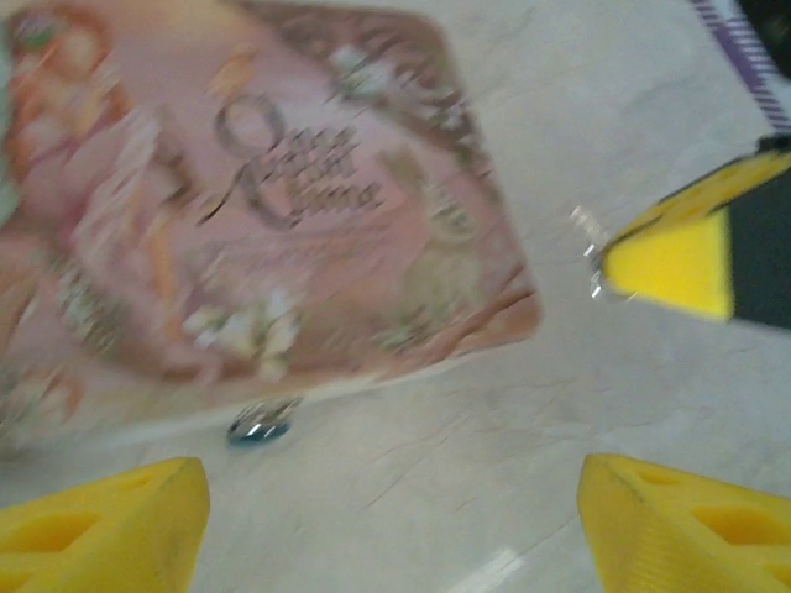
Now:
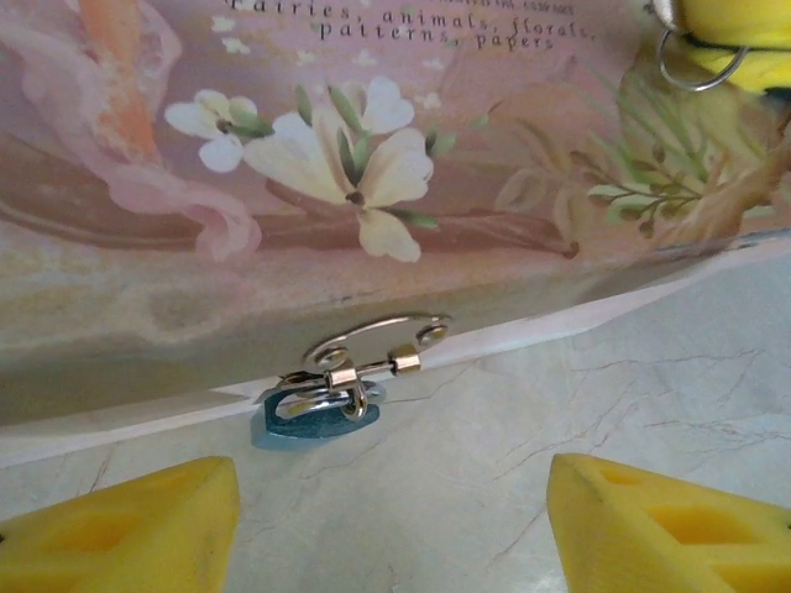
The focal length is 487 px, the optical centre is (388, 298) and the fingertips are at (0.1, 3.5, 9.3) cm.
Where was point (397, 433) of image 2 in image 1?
[308, 434]
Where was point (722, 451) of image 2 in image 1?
[528, 447]
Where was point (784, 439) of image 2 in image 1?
[575, 439]
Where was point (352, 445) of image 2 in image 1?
[282, 441]
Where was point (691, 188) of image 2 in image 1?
[434, 327]
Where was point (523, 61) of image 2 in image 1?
[352, 265]
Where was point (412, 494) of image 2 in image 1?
[315, 471]
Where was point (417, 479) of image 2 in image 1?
[319, 462]
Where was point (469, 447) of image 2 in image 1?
[353, 443]
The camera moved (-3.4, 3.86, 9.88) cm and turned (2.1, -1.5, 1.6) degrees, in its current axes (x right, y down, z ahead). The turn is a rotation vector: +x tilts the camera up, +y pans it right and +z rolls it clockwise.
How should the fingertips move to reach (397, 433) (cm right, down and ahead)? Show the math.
Same point in image 1: (308, 434)
Lens distortion: small
With the camera's turn undone = (308, 434) rotated by (-2.1, 1.5, -1.6) degrees = (324, 455)
Parallax in x = 324 - 397 = -73 px
Pixels from centre = 324 - 388 = -64 px
Depth = (focal length * move right - pixels from centre * move ahead) / parallax = (487 * (-3.4) - (-64) * 9.88) / (-73) = (-1655.8 - (-632.32)) / (-73) = -1023.48 / (-73) = 14.0 cm
Right of the camera = (x - centre x) * depth / focal length = (397 - 388) * 14.0 / 487 = 0.3 cm
Down from the camera = (y - centre y) * depth / focal length = (433 - 298) * 14.0 / 487 = 3.9 cm
From the fingertips = (right, down, depth) - fingertips = (0.3, 3.9, 14.0) - (0.1, 3.5, 9.3) = (0.2, 0.4, 4.7) cm
Would the fingertips close on that exact spot? no
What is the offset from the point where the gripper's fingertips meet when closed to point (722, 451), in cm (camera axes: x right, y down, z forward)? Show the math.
Same point in image 1: (528, 447)
Lens distortion: small
With the camera's turn undone = (528, 447) rotated by (-2.1, 1.5, -1.6) degrees = (548, 464)
Parallax in x = 548 - 722 = -174 px
Pixels from centre = 548 - 388 = 160 px
Depth = (focal length * move right - pixels from centre * move ahead) / parallax = (487 * (-3.4) - 160 * 9.88) / (-174) = (-1655.8 - 1580.8) / (-174) = -3236.6 / (-174) = 18.6 cm
Right of the camera ≈ 12.9 cm
Down from the camera ≈ 5.9 cm
From the fingertips = (right, down, depth) - fingertips = (12.9, 5.9, 18.6) - (0.1, 3.5, 9.3) = (12.8, 2.4, 9.3) cm
Would the fingertips close on that exact spot? no
